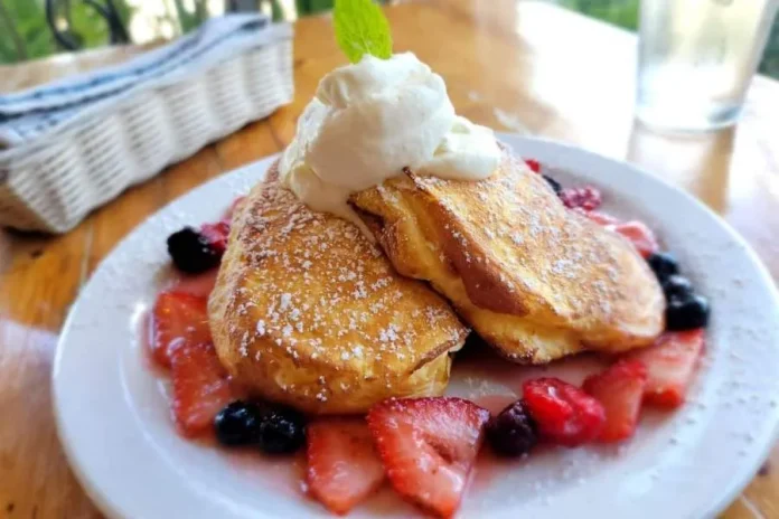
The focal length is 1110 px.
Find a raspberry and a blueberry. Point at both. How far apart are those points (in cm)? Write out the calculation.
Raspberry: pixel (563, 412), depth ≈ 32.3 cm
Blueberry: pixel (512, 431), depth ≈ 32.2 cm
Offset in the image plane ≈ 1.6 cm
Depth offset = 32.3 − 32.2 = 0.1 cm
Straight-line distance = √(offset in the image plane² + depth offset²) = √(1.6² + 0.1²) = 1.6 cm
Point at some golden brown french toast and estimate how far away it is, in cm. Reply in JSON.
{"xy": [516, 263], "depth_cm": 35.4}
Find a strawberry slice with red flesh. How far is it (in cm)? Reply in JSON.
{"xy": [198, 387], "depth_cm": 34.4}
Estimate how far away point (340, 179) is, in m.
0.36
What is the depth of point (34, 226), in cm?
45.6
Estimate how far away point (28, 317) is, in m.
0.41
